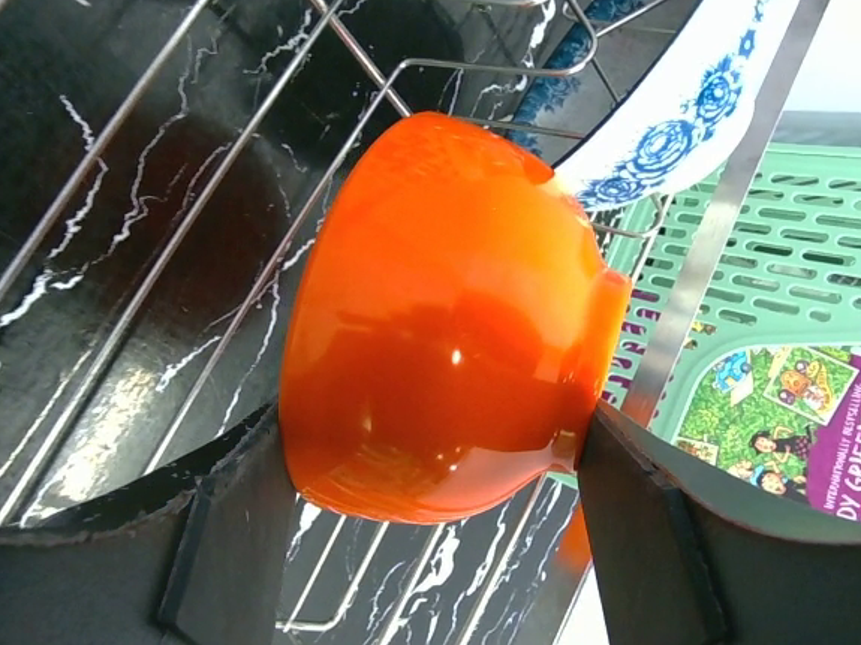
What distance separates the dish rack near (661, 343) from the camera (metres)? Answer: ~0.249 m
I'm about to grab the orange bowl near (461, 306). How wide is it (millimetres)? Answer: ~67 mm
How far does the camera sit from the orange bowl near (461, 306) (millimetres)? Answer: ~111 mm
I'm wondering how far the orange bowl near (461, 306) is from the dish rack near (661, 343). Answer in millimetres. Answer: ~165 mm
